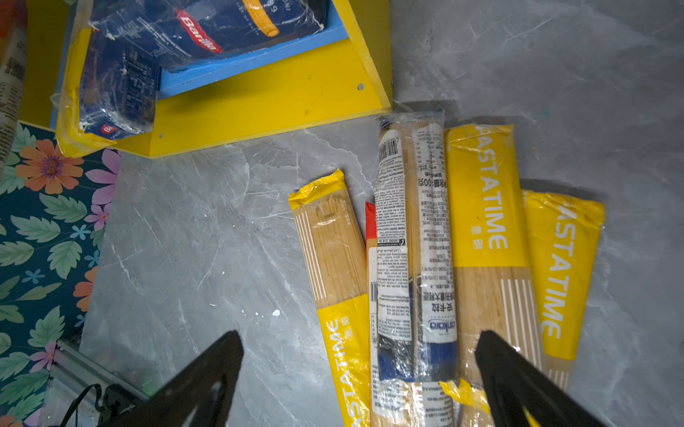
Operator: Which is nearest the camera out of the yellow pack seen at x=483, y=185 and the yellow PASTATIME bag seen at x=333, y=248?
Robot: the yellow pack
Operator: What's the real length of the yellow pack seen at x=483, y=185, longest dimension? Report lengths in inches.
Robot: about 5.5 inches
